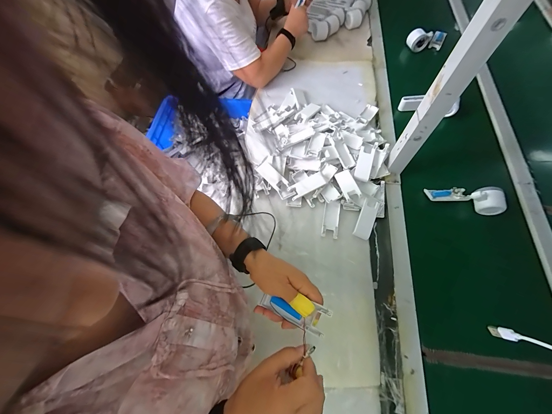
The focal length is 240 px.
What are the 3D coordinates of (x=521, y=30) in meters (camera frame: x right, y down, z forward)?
(0.979, -0.706, 0.944)

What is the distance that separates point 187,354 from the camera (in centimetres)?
25.5

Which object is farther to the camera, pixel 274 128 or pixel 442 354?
pixel 274 128

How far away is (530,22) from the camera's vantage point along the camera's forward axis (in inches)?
36.59

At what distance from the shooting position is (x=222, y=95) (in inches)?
36.04

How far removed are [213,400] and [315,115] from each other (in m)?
0.70

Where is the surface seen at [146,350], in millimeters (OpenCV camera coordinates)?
(-115, 127, 210)

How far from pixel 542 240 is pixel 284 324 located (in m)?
0.69

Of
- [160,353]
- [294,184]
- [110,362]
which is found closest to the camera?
[110,362]

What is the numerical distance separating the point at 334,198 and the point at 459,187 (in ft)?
1.09

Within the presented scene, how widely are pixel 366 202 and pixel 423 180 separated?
0.19 metres

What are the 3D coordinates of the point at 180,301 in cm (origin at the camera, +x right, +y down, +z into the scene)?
(-9.6, 9.5, 23.8)

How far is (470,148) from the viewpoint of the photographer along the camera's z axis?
0.68 metres

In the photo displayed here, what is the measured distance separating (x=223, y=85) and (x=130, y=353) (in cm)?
93.8

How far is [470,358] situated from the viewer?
1.529 feet

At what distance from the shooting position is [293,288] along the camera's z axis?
32.4cm

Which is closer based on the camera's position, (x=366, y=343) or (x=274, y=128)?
(x=366, y=343)

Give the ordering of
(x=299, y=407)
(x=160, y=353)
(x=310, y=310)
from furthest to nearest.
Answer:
(x=310, y=310), (x=299, y=407), (x=160, y=353)

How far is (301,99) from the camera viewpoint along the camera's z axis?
2.490ft

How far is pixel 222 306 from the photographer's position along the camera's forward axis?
0.31 meters

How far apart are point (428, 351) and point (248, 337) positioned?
1.200ft

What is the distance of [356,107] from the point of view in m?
0.75

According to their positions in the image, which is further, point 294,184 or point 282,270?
point 294,184
